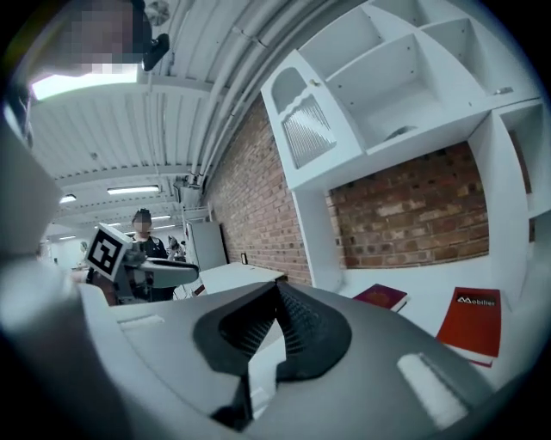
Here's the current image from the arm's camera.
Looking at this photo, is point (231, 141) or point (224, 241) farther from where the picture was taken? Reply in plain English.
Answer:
The farther one is point (224, 241).
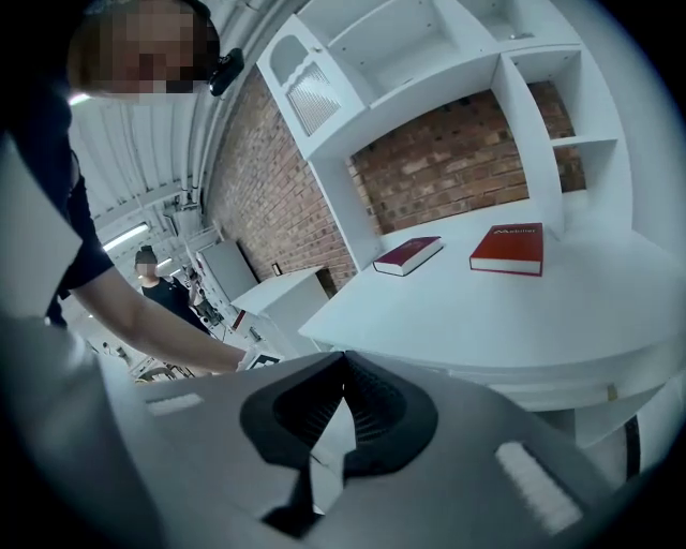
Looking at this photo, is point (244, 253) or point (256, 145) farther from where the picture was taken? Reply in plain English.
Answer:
The farther one is point (244, 253).
